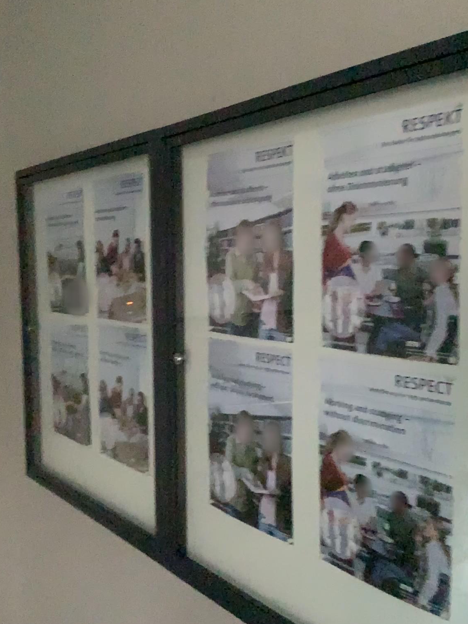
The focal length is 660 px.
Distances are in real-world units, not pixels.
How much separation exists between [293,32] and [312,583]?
111cm

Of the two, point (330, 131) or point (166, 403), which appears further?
point (166, 403)

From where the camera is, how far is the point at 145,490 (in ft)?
6.15

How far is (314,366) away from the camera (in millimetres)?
1315

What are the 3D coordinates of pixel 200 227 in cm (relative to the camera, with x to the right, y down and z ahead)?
(-8, -20, 160)

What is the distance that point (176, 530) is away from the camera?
1.73 m

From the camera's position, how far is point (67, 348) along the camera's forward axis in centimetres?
223

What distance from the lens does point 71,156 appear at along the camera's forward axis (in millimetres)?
2103

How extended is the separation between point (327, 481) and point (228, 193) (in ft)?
2.20

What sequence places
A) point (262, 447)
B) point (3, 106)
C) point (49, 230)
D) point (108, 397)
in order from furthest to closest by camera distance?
point (3, 106), point (49, 230), point (108, 397), point (262, 447)

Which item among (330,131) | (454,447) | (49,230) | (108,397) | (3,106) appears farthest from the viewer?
(3,106)

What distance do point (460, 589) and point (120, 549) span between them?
4.02ft

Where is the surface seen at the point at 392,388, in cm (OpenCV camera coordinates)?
(28, 14, 117)

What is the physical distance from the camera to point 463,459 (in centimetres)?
106

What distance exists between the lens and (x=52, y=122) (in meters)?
2.25

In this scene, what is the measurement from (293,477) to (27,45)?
73.1 inches

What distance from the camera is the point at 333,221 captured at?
126 cm

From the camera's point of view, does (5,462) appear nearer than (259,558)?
No

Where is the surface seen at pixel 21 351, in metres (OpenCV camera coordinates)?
(-0.82, 0.15, 2.53)

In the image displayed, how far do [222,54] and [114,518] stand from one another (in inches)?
54.3

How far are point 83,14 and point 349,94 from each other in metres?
1.19

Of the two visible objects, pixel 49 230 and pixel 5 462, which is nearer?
pixel 49 230

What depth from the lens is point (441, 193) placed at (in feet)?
3.52
